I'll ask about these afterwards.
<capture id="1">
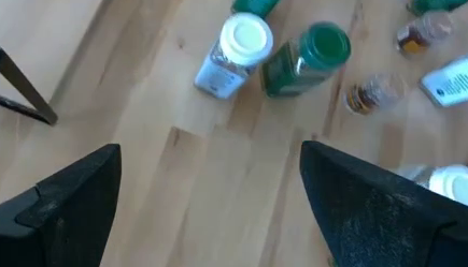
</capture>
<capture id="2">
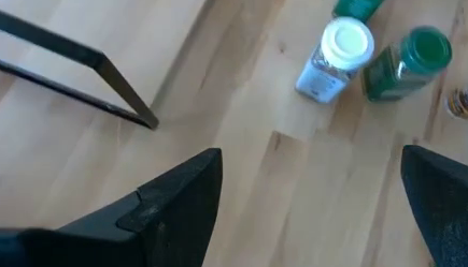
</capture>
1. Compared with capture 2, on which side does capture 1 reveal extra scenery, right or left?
right
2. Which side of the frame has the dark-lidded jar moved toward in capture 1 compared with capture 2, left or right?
left
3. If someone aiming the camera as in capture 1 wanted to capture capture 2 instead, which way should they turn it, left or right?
left
